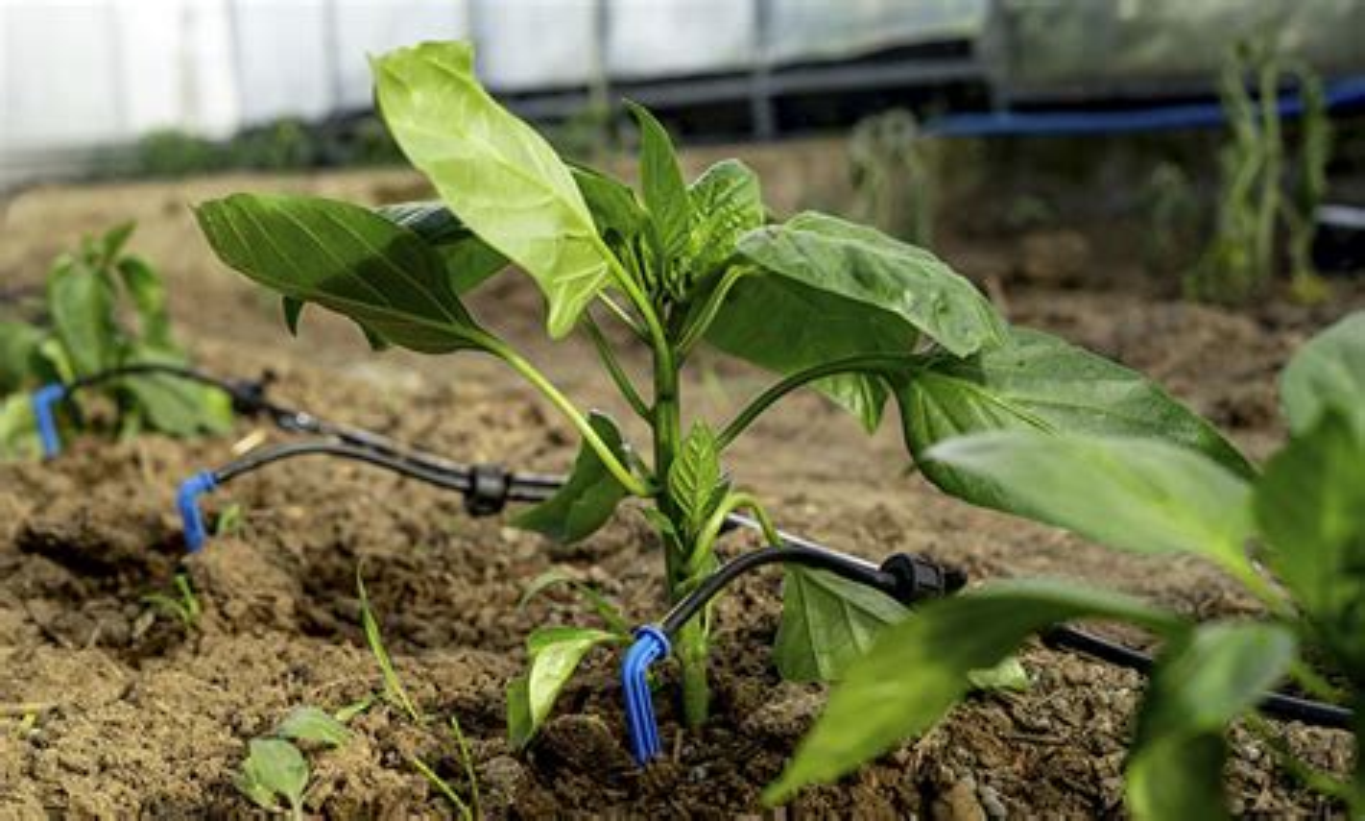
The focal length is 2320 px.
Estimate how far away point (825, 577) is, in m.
0.940
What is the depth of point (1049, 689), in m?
0.970
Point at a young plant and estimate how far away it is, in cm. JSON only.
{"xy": [672, 312], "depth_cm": 94.8}
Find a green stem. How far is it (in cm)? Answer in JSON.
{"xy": [810, 378], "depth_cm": 93.7}
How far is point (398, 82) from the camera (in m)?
0.810
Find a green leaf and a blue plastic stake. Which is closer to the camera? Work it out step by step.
Green leaf: pixel (937, 669), depth ≈ 70.1 cm
Blue plastic stake: pixel (640, 692), depth ≈ 87.3 cm
Compare the depths: 70.1 < 87.3
Closer to the camera: green leaf
